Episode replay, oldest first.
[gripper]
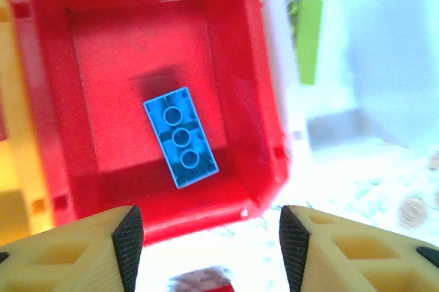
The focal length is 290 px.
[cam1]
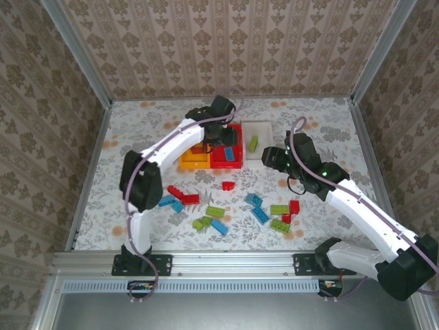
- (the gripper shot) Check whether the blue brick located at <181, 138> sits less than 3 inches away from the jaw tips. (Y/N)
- N
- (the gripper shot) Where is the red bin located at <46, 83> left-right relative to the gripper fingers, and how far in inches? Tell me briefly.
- Roughly 2.9 inches to the left for the red bin located at <46, 83>.
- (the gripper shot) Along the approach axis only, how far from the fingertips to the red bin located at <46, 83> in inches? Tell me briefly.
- 2.2 inches.
